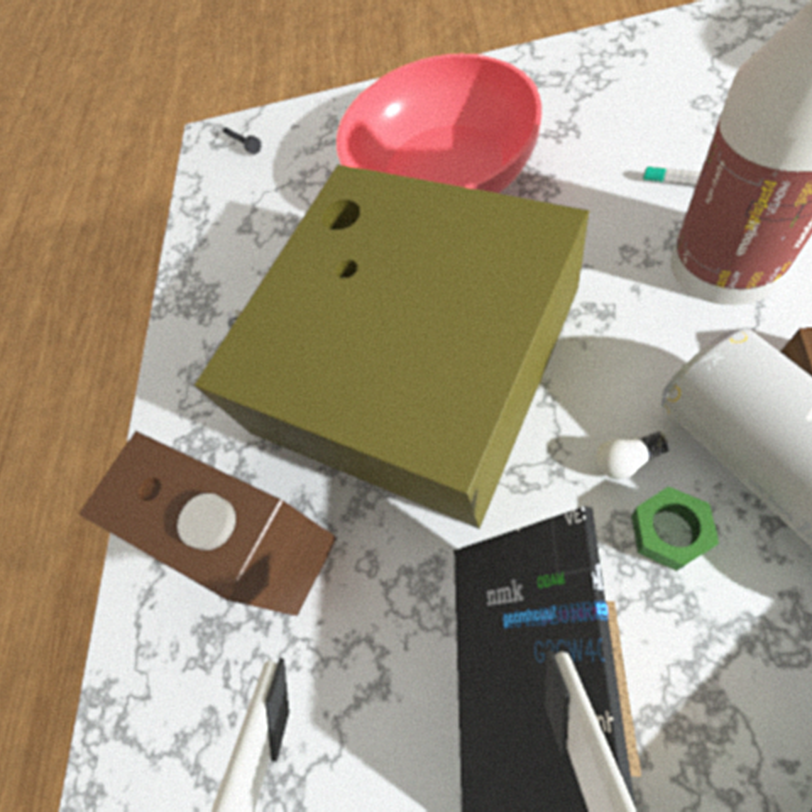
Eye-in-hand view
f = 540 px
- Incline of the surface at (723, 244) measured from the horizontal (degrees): 90
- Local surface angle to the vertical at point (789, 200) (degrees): 0
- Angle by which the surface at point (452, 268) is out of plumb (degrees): 90
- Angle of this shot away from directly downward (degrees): 28
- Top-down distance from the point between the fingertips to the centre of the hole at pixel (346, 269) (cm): 20
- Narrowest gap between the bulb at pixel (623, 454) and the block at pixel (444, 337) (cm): 4
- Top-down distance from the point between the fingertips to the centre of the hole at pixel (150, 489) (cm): 15
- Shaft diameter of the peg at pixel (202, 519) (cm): 2
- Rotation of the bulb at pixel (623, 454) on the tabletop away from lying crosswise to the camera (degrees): 18
